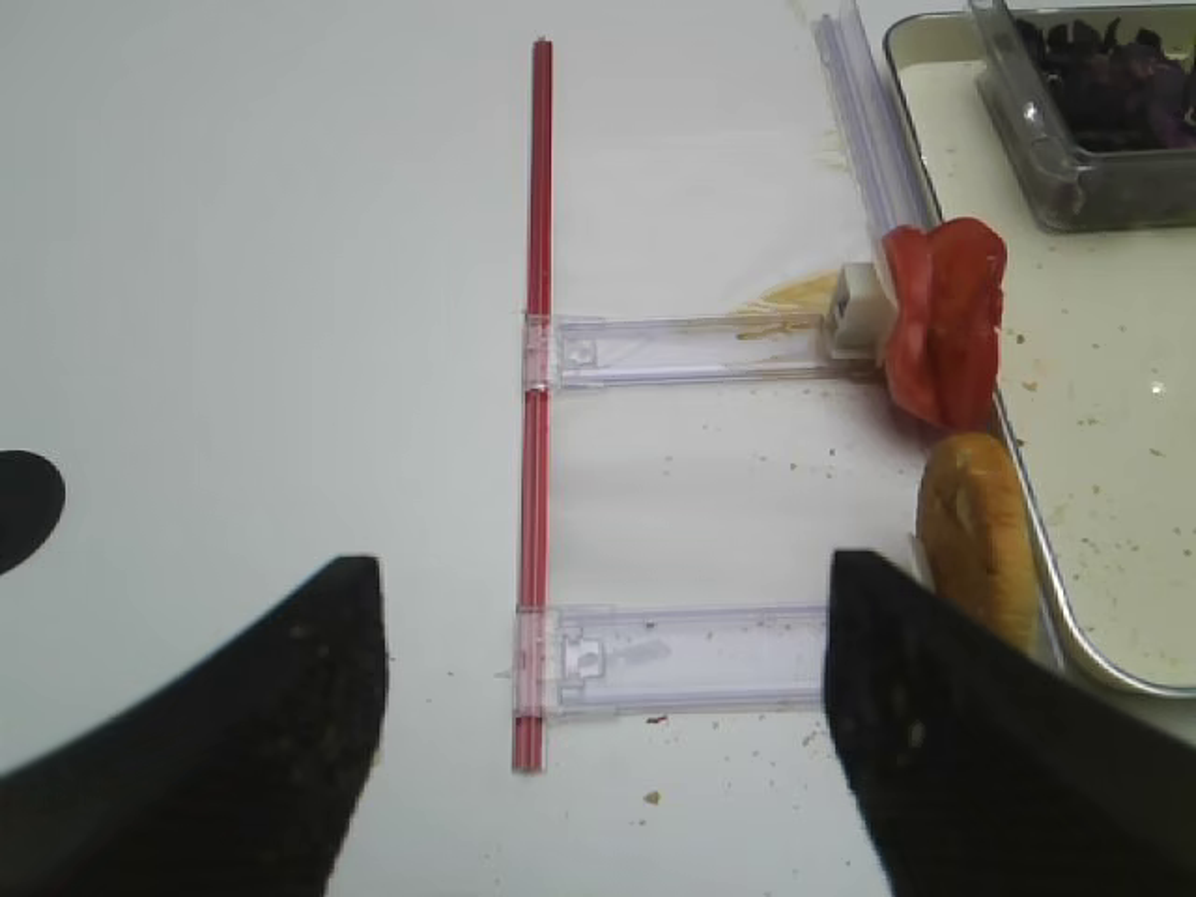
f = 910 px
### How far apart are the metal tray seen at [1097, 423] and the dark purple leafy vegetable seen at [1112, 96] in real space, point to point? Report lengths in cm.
17.5 cm

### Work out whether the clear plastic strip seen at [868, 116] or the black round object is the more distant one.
the clear plastic strip

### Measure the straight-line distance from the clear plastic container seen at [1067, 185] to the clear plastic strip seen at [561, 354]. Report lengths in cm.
24.1 cm

